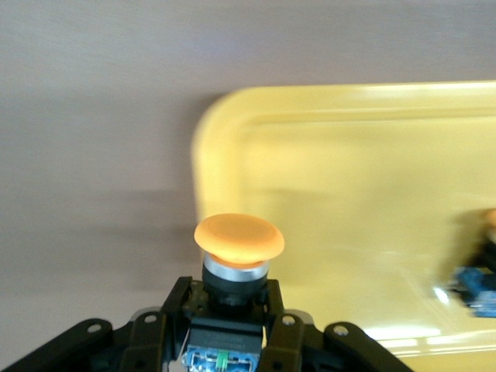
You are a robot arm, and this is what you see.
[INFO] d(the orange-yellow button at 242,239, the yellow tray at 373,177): 12.1 centimeters
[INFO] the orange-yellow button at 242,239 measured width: 4.0 centimeters
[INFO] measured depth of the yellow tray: 20.7 centimeters
